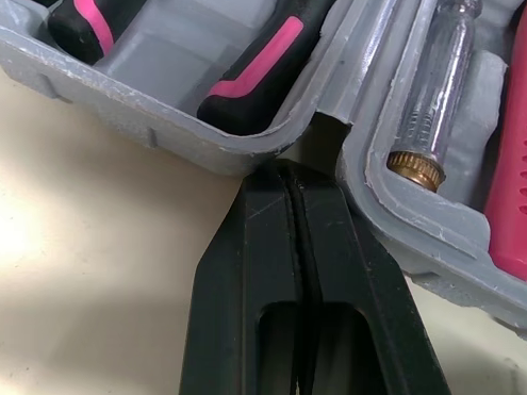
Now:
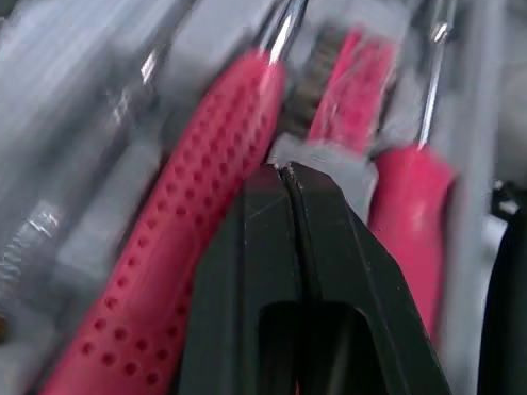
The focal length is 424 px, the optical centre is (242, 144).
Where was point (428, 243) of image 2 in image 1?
out of view
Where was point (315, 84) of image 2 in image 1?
out of view
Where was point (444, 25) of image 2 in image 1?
out of view
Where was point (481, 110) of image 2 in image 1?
out of view
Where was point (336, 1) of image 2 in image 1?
out of view
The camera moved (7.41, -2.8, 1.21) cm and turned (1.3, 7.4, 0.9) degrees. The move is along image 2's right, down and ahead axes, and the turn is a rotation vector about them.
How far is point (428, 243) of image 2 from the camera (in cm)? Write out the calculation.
Same point in image 1: out of view, so can't triangulate
Depth by eye ≈ 10.9 cm
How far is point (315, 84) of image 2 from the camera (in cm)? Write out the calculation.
Same point in image 1: out of view, so can't triangulate
Depth by eye ≈ 13.4 cm
